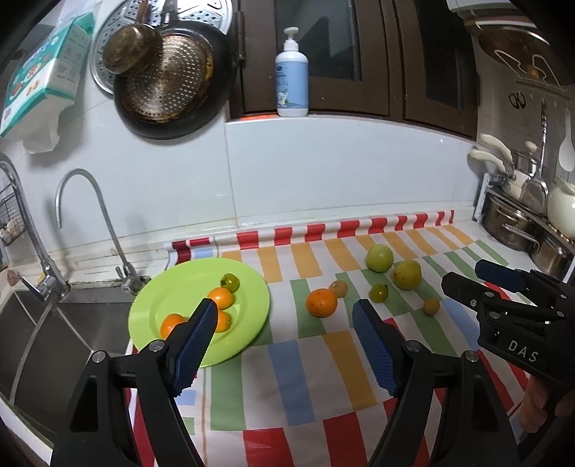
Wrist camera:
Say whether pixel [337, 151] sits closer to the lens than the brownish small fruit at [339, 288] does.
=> No
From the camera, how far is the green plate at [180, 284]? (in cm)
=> That's 34.5 centimetres.
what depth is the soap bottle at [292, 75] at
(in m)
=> It's roughly 0.307 metres from the lens.
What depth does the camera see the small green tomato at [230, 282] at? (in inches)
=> It's about 12.7 inches away.
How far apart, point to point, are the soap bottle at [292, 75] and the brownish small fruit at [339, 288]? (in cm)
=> roughly 36.8 centimetres
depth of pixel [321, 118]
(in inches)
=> Looks like 13.9 inches.
